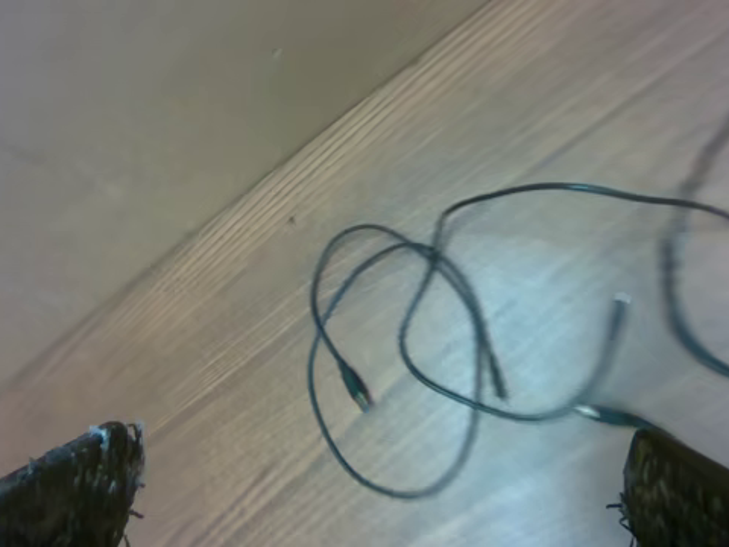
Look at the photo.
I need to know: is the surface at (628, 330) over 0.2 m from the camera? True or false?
true
